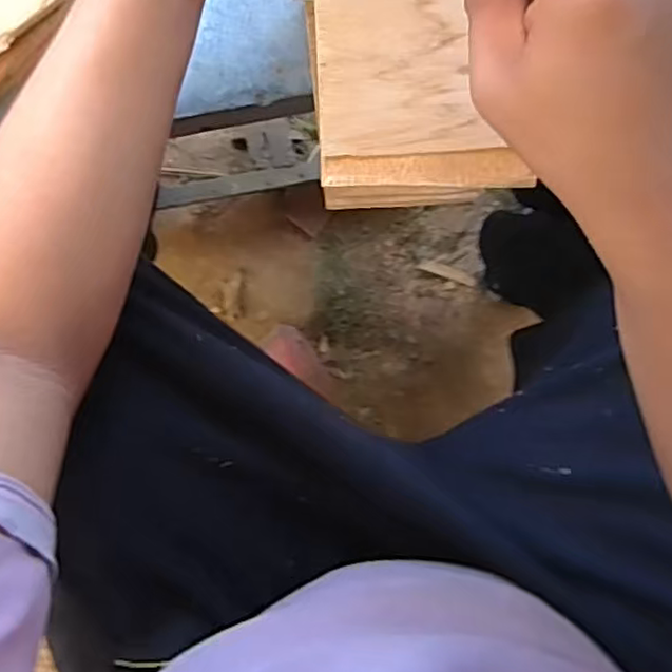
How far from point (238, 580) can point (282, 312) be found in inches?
25.13

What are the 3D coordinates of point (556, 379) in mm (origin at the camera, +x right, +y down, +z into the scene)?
(174, 28, 589)

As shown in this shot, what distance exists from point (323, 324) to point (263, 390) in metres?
0.651

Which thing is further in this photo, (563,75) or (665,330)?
(665,330)

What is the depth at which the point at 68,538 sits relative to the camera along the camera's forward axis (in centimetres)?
39.2

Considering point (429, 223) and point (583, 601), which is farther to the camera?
point (429, 223)

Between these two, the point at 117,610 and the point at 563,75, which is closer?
the point at 563,75

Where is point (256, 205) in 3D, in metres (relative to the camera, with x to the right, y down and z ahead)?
(-0.122, -0.201, 0.994)

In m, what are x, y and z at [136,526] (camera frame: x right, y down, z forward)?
(-0.118, 0.107, 0.410)

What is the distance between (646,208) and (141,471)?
299 mm

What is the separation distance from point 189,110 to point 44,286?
20.6cm

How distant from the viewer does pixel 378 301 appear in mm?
1071

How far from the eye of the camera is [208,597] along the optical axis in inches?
16.98

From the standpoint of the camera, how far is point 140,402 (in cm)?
39.8

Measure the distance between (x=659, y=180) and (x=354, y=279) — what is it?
0.806 metres

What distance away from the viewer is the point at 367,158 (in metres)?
0.338

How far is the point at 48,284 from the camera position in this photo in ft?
1.014

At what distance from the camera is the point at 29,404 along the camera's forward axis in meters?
0.303

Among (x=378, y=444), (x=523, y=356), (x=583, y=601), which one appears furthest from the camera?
(x=523, y=356)

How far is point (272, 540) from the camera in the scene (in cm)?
45.9

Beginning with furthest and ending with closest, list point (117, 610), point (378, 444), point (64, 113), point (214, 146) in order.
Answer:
point (214, 146), point (378, 444), point (117, 610), point (64, 113)

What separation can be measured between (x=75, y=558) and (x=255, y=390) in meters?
0.137

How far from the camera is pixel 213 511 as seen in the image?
16.92 inches
